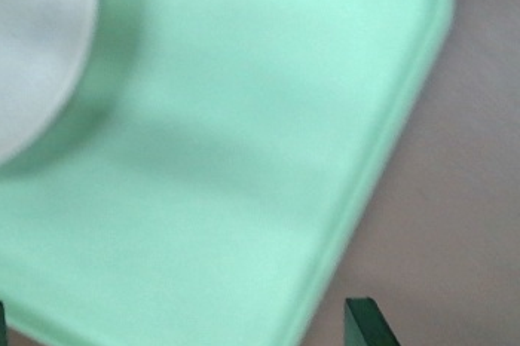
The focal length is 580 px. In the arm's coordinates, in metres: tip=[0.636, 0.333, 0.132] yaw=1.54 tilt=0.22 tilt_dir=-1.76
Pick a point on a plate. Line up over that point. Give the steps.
Plate: at (18, 40)
Spot straight below the gripper: (245, 200)
Error right in the picture ≈ -0.117 m
Error up in the picture ≈ 0.081 m
Picture right, in the arm's axes = (cos(yaw), sin(yaw)) = (cos(1.54), sin(1.54)) = (0.031, 1.000)
Picture up, in the arm's axes = (-sin(yaw), cos(yaw)) = (-1.000, 0.031)
Move = error right × picture right + error up × picture up = -0.117 × (0.031, 1.000) + 0.081 × (-1.000, 0.031) = (-0.085, -0.114) m
New position = tip + move = (0.636, 0.333) + (-0.085, -0.114) = (0.551, 0.219) m
Length of the move = √((-0.085)² + (-0.114)²) = 0.142 m
Lined up before the move (within 0.02 m)? 0.142 ≥ 0.02, so no
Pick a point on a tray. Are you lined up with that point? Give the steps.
Tray: at (256, 174)
Spot straight below the gripper: (245, 200)
Error right in the picture ≈ 0.005 m
Error up in the picture ≈ 0.013 m
Picture right, in the arm's axes = (cos(yaw), sin(yaw)) = (cos(1.54), sin(1.54)) = (0.031, 1.000)
Picture up, in the arm's axes = (-sin(yaw), cos(yaw)) = (-1.000, 0.031)
Move = error right × picture right + error up × picture up = 0.005 × (0.031, 1.000) + 0.013 × (-1.000, 0.031) = (-0.013, 0.005) m
New position = tip + move = (0.636, 0.333) + (-0.013, 0.005) = (0.623, 0.338) m
Length of the move = √((-0.013)² + 0.005²) = 0.014 m
Lined up (within 0.02 m)? 0.014 < 0.02, so yes
